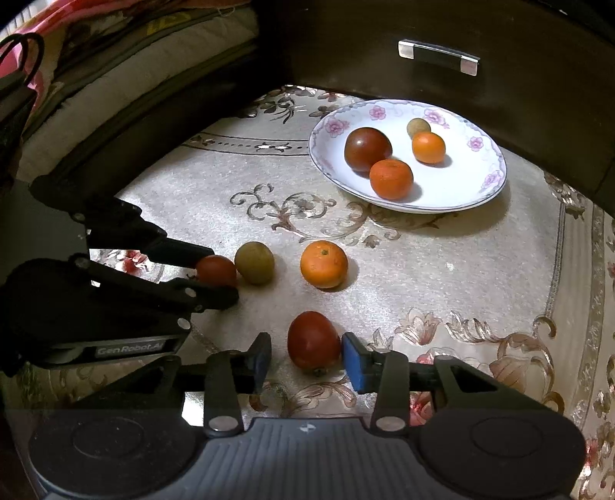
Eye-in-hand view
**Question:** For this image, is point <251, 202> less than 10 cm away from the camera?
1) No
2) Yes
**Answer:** 1)

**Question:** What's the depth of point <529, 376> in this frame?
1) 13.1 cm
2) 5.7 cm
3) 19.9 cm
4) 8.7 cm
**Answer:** 1)

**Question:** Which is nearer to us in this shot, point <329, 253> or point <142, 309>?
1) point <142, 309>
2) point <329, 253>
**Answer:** 1)

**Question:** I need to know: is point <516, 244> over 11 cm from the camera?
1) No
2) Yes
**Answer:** 2)

